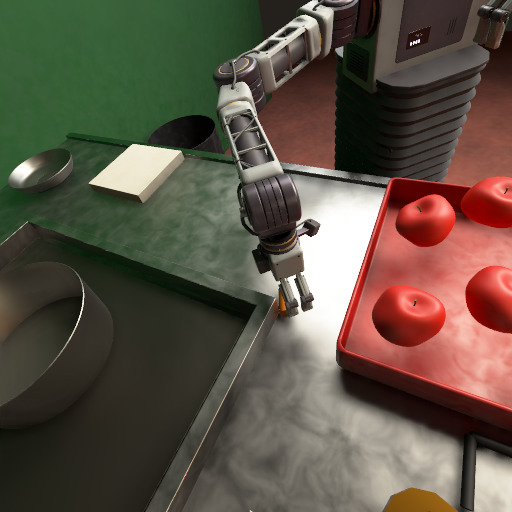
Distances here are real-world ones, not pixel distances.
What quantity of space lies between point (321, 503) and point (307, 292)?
1.033ft

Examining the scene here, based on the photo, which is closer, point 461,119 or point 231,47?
point 461,119

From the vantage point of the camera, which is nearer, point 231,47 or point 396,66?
point 396,66

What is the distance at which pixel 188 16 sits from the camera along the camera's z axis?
78.07 inches

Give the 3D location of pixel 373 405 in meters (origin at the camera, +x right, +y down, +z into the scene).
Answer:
(0.199, 0.253, 0.522)

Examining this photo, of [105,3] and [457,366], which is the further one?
[105,3]

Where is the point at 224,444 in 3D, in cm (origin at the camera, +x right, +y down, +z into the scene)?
(-5.4, 32.2, 52.8)

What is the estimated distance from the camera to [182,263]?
0.801 meters

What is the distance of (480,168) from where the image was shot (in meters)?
2.030

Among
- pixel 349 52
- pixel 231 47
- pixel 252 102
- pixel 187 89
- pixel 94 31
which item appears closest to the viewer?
pixel 252 102

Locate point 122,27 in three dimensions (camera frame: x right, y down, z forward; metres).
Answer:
(-0.701, -1.201, 1.622)

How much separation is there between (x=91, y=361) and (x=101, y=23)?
1696 mm

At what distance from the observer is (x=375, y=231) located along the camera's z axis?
64.8cm

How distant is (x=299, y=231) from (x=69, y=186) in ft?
3.263

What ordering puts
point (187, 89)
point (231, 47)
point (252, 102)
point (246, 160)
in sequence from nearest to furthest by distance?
1. point (246, 160)
2. point (252, 102)
3. point (187, 89)
4. point (231, 47)

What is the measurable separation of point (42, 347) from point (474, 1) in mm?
1385

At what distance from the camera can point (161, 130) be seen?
6.555ft

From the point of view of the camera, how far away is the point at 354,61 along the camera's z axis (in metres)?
0.942

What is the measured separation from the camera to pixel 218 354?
614 millimetres

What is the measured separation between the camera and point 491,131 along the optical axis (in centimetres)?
223.4

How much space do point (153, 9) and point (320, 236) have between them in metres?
1.828

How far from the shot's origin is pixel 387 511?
1.257 feet

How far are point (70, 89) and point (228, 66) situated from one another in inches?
48.02
